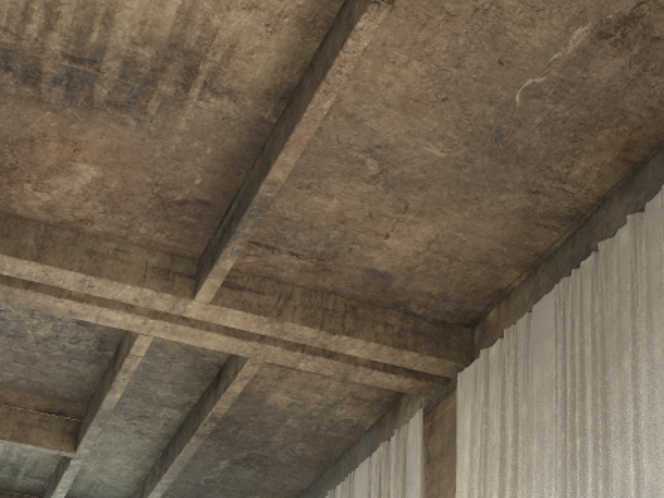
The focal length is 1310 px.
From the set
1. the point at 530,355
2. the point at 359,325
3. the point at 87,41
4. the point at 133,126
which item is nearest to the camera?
the point at 87,41

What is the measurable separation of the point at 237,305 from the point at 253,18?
14.6 feet

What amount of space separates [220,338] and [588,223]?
4775mm

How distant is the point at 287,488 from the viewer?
21.9 meters

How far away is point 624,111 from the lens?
12839mm

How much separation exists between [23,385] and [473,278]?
7.19 meters

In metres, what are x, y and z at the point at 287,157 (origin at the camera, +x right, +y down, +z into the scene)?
(-0.42, -0.86, 12.95)

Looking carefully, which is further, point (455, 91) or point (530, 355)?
point (530, 355)

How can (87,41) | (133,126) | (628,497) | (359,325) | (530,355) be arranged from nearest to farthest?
(628,497) < (87,41) < (133,126) < (530,355) < (359,325)

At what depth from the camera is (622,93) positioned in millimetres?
12621

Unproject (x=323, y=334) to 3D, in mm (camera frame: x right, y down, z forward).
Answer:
(-98, 1037, 15982)

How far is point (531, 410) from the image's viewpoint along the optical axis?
14.2 meters

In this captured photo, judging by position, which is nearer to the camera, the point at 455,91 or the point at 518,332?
the point at 455,91

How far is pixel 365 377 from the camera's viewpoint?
666 inches

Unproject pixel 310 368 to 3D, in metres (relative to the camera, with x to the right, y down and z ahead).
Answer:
(-0.28, 1.53, 16.80)

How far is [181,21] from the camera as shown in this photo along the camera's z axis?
12.3 meters

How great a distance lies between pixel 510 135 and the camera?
13287 mm

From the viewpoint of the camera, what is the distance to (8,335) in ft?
58.3

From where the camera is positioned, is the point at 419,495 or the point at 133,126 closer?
the point at 133,126

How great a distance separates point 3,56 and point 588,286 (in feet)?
20.3

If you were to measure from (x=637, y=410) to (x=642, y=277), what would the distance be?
53.0 inches

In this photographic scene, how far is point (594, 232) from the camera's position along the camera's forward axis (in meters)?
14.2

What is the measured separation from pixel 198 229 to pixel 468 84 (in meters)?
4.00
